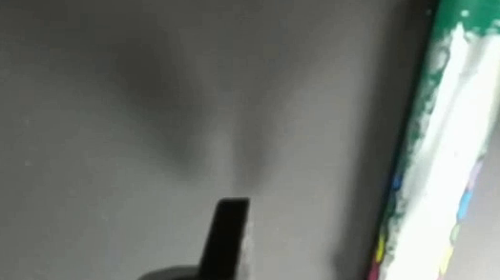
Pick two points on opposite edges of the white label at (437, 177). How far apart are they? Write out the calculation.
Actual size ≈ 1.4 cm
Endpoints: (406, 167), (466, 187)
Size in pixels = √((466 - 406)² + (187 - 167)²) = 63 px
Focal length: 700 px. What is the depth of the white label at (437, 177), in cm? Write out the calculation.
Depth = focal length × actual size / size in pixels = 700 × 1.4 / 63 = 15.6 cm
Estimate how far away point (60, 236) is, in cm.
17.6
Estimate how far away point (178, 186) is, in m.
0.17
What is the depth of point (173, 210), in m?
0.17
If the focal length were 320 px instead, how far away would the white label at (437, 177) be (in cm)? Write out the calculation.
Depth = focal length × actual size / size in pixels = 320 × 1.4 / 63 = 7.1 cm
